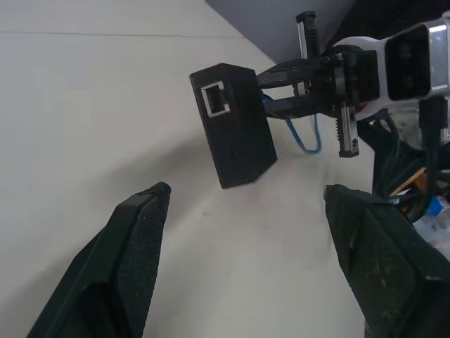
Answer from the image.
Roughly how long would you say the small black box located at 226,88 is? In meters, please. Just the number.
0.057
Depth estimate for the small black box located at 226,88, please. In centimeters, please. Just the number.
12.8
